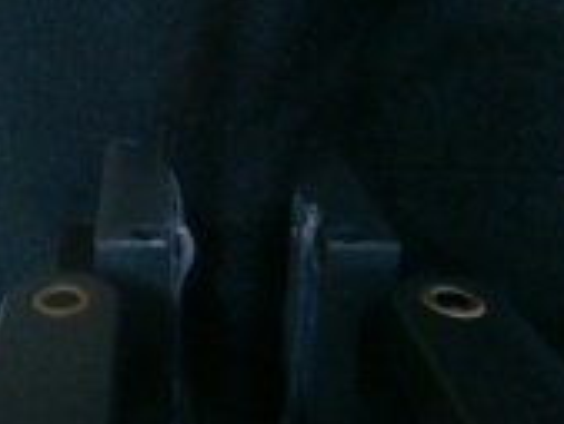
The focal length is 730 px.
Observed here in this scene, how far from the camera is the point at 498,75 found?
0.132 meters

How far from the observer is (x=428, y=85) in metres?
0.134

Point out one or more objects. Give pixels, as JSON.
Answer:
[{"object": "cap", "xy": [238, 225]}]

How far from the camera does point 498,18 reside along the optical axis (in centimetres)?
13.0

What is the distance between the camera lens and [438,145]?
136 millimetres
